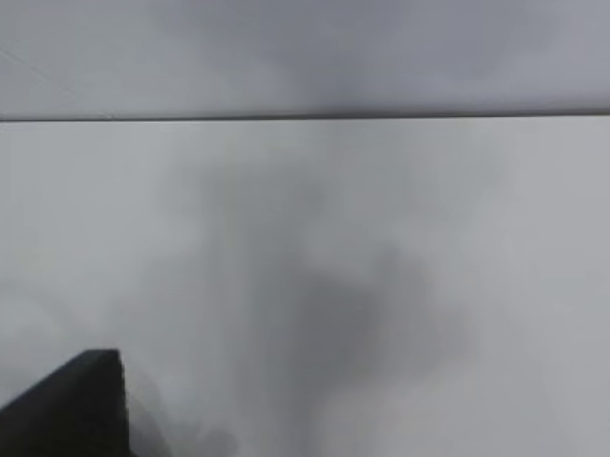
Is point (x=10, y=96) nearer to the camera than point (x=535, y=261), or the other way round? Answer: Point (x=535, y=261)
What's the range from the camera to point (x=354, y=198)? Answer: 431 mm
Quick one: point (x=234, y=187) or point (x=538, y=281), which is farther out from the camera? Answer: Point (x=234, y=187)
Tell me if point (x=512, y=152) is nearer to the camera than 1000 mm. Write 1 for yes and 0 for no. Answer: 1
